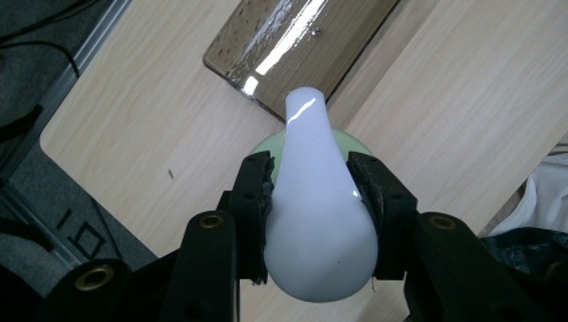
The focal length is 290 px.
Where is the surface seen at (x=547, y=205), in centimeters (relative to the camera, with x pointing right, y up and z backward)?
(33.3, -5.7, -36.6)

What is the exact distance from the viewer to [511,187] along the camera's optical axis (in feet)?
1.213

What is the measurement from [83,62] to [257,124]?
1.117 meters

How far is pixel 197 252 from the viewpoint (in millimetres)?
61

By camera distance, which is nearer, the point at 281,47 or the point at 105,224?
the point at 281,47

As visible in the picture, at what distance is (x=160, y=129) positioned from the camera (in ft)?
1.444

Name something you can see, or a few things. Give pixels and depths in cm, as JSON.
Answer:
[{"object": "bin", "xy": [295, 46], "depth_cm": 40.6}, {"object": "green shoulder", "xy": [348, 142], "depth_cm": 13.5}]

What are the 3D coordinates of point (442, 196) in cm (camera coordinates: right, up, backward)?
(20.9, -4.6, -38.2)

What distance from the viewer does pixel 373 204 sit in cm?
8.4

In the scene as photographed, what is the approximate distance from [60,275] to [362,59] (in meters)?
1.407

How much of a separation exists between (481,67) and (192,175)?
1.386ft

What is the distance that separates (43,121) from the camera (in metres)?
1.178

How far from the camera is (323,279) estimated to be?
3.07 inches

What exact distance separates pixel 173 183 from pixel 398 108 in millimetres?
340

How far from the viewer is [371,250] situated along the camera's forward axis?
7.9 cm

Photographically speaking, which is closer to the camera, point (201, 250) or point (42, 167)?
point (201, 250)

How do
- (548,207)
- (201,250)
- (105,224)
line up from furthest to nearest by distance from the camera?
1. (105,224)
2. (548,207)
3. (201,250)

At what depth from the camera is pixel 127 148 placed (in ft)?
1.468
